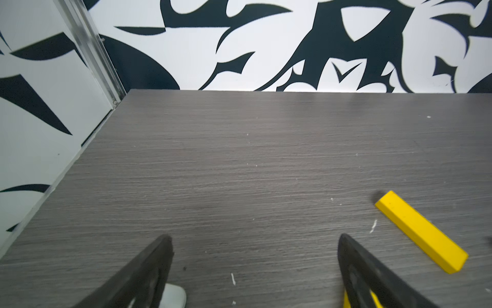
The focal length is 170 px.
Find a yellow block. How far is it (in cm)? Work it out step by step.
Pixel: (420, 232)
Endpoints: (413, 241), (430, 222)
Span in pixels = √((430 − 413)² + (241 − 222)²) = 25 px
Actual span ≈ 3.2 cm
Distance = focal length × actual span / span in pixels = 170 × 3.2 / 25 = 21.8 cm
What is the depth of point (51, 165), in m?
0.282
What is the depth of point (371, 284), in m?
0.069
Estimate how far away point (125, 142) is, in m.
0.302
